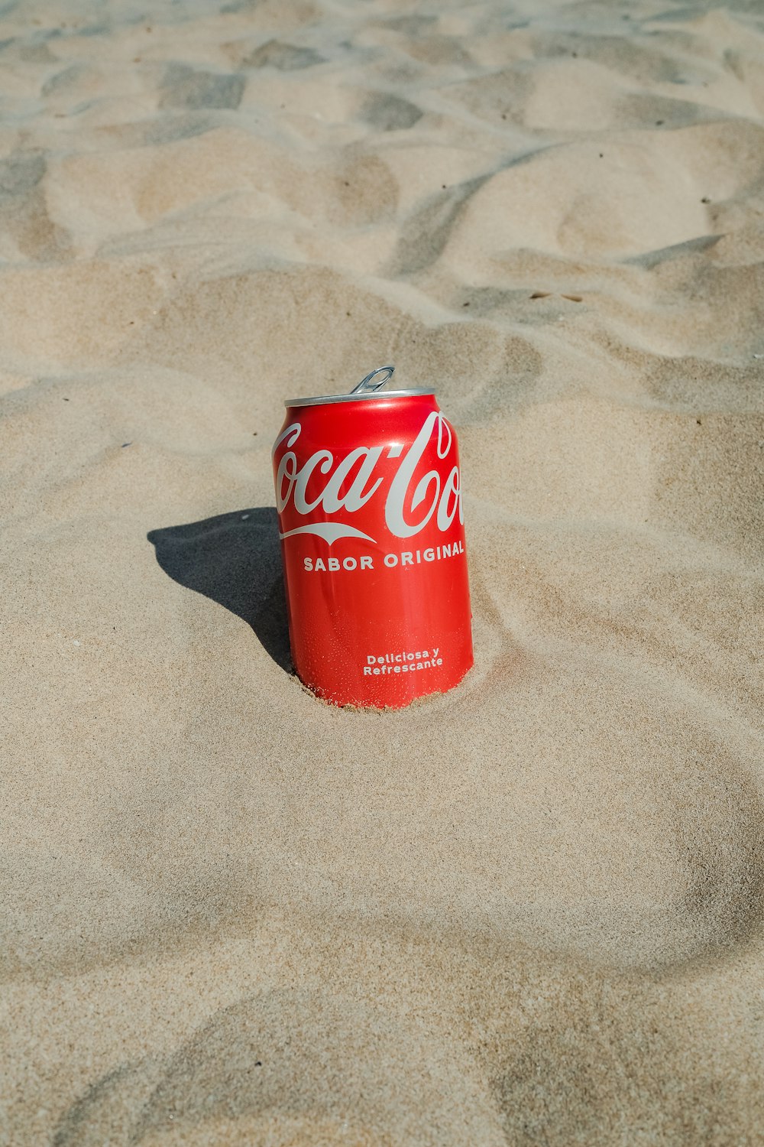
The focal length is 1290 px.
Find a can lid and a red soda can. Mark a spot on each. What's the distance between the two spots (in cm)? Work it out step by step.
Can lid: pixel (362, 391), depth ~ 45.3 cm
Red soda can: pixel (373, 546), depth ~ 44.8 cm
Offset in the image plane ~ 5.5 cm
Depth offset = 45.3 - 44.8 = 0.5 cm
Total distance = sqrt(offset in the image plane**2 + depth offset**2) = sqrt(5.5**2 + 0.5**2) = 5.5 cm
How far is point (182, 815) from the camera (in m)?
0.413
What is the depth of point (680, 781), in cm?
42.6
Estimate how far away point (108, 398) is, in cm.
62.1
